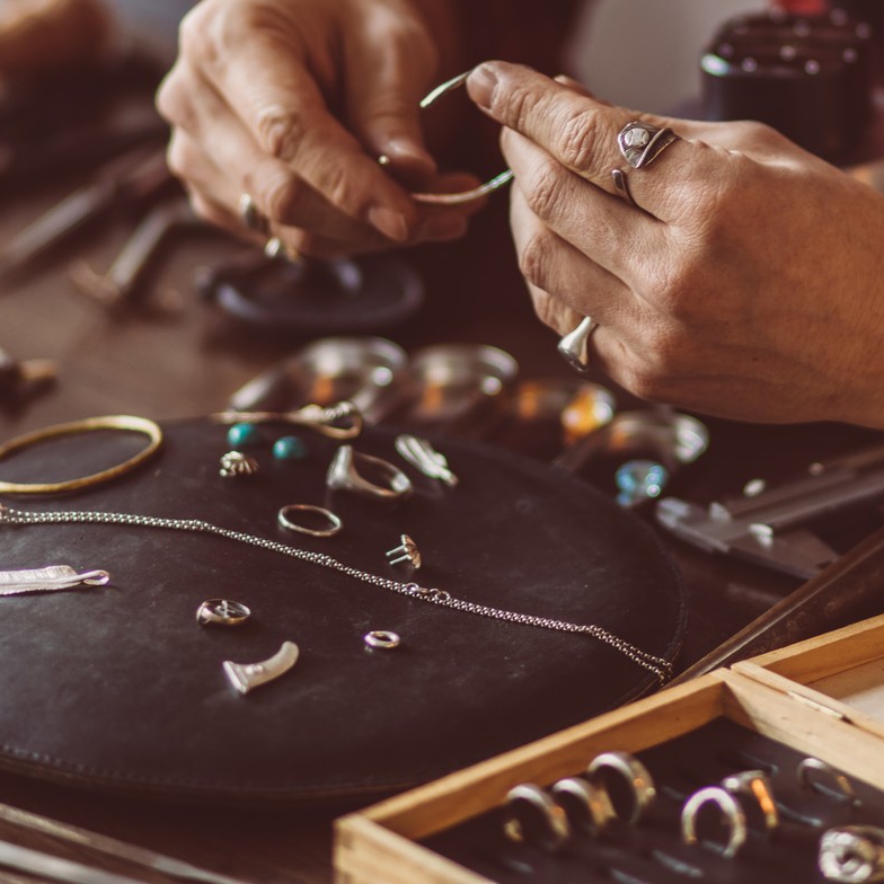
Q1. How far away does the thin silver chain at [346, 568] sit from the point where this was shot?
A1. 81.3 cm

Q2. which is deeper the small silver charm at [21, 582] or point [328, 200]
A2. Point [328, 200]

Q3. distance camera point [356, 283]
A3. 104.3 cm

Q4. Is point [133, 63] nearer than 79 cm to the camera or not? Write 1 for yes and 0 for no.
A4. 0

